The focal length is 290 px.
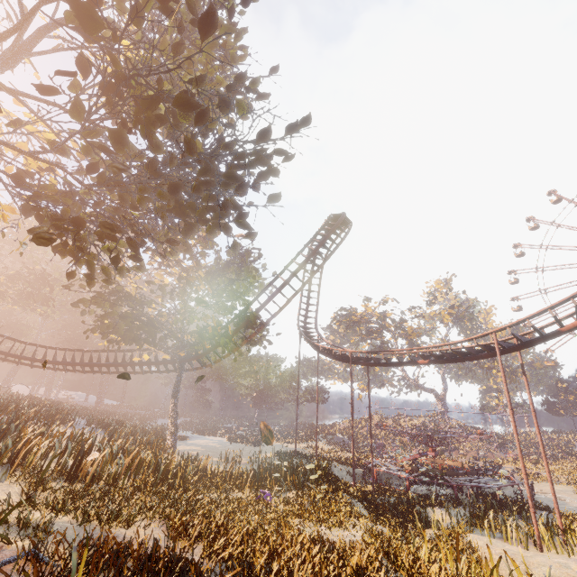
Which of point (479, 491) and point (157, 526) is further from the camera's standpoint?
point (479, 491)

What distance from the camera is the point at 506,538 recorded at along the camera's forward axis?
13898 millimetres

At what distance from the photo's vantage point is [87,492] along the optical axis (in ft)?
25.8

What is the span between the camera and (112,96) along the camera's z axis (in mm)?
5121

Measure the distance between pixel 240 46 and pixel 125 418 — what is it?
51.2 metres

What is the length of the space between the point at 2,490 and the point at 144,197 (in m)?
8.19

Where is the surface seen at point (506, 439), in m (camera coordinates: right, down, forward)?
(41.13, 28.53, 54.50)

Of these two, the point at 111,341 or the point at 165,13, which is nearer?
the point at 165,13

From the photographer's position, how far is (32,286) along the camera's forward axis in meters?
38.8

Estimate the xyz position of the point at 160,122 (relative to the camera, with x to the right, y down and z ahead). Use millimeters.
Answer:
(-2302, -3002, 5207)

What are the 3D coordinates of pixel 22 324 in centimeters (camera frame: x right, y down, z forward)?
(-4531, 606, 4906)

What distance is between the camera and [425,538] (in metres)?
8.41

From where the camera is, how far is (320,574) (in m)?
5.59

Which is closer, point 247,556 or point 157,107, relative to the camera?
point 157,107

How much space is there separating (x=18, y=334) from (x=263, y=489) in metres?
55.6

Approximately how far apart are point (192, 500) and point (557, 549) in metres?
15.7

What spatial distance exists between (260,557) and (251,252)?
2278cm

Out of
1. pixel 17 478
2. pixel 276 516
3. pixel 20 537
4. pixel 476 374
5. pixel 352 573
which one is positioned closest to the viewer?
pixel 20 537

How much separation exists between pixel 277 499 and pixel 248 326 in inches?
474

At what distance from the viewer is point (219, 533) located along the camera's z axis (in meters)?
6.58

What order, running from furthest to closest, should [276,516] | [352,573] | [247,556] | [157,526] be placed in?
1. [276,516]
2. [157,526]
3. [247,556]
4. [352,573]

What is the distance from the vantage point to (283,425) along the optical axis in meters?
63.7

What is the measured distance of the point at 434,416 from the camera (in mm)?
56938
